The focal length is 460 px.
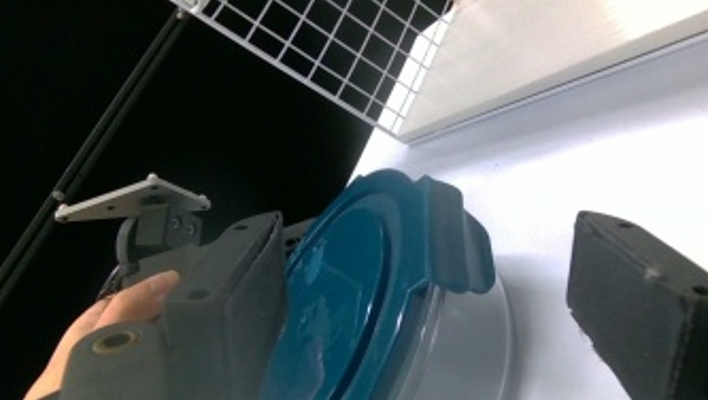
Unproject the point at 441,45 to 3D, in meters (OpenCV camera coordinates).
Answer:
(0.075, -0.131, 0.393)

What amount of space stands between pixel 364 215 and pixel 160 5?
123.7cm

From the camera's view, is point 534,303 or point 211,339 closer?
point 211,339

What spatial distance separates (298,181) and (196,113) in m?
0.308

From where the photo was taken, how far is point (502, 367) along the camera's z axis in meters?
0.174

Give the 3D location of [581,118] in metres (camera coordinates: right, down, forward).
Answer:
(0.106, -0.038, 0.208)

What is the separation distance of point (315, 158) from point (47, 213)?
25.06 inches

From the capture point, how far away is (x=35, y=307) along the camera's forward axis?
3.388ft

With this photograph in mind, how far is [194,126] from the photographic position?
1.200 meters

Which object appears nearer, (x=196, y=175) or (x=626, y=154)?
(x=626, y=154)

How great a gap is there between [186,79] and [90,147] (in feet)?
0.913

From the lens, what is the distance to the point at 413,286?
0.439 ft

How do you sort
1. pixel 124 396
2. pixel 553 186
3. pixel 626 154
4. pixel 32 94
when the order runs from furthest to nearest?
pixel 32 94 > pixel 553 186 > pixel 626 154 > pixel 124 396

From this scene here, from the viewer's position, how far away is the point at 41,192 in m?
1.062

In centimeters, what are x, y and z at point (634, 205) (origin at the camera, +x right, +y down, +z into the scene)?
(10.2, 0.2, 15.9)

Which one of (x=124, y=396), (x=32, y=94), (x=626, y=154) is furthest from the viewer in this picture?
(x=32, y=94)

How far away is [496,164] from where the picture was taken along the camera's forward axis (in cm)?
25.2

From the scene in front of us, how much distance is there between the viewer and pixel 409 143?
37.2 cm

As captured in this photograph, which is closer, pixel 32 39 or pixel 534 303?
pixel 534 303

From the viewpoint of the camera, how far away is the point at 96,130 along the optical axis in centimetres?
112.0

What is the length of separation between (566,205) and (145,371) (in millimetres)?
174

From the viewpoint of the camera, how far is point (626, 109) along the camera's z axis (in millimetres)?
185

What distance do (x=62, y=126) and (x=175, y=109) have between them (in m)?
0.242
